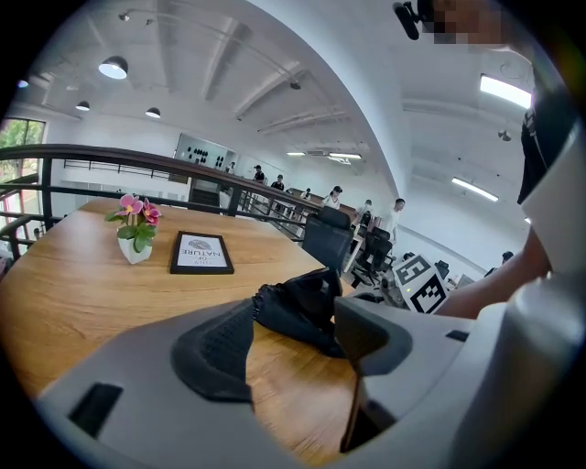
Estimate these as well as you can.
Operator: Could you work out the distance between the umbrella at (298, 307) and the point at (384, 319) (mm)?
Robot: 194 millimetres
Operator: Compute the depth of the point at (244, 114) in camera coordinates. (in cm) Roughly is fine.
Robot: 384 centimetres
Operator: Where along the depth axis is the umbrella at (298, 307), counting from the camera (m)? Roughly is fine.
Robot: 0.22 metres
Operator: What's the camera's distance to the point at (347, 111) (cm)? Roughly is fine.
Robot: 117 centimetres
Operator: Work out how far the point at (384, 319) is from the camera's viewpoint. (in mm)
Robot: 47 millimetres
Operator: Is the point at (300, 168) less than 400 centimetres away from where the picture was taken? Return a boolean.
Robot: False
